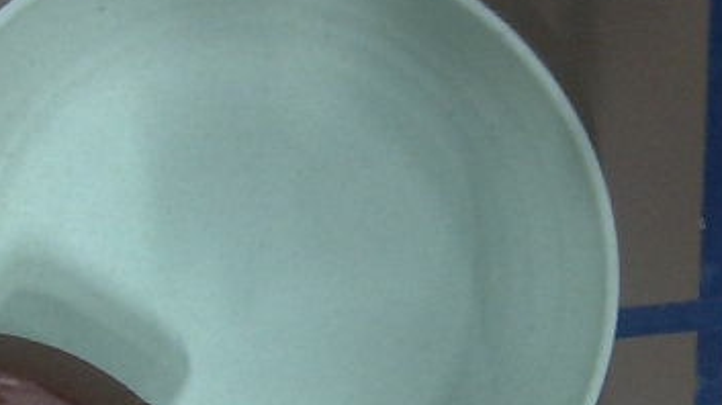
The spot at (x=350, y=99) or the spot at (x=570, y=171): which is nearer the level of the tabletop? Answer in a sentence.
The spot at (x=350, y=99) is lower.
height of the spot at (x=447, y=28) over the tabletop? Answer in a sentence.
It's 0.7 inches up.
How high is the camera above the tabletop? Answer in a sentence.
It's 10.5 inches up.
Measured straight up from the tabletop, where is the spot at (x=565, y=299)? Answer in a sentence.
It's 0.7 inches up.
